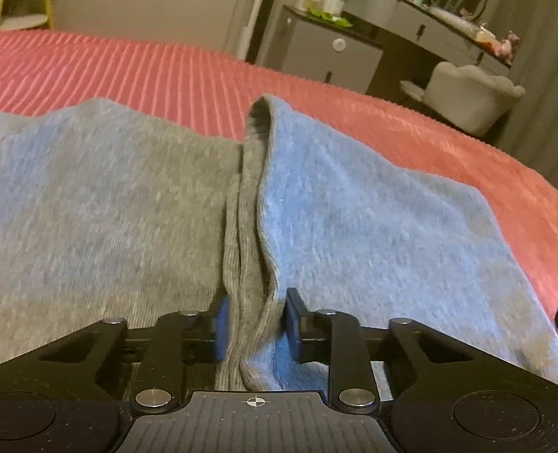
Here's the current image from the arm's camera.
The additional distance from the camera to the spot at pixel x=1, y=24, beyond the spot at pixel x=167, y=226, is 81.1 cm.
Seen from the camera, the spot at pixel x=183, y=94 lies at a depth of 34.8 cm.
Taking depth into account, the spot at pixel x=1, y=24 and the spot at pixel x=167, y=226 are 171.8 cm apart.
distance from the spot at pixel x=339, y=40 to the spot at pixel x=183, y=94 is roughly 115.3 cm
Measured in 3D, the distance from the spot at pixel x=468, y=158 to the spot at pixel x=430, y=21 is 108.6 cm.
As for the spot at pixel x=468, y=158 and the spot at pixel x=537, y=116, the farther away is the spot at pixel x=537, y=116.
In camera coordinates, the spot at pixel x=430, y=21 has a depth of 122.1 cm.
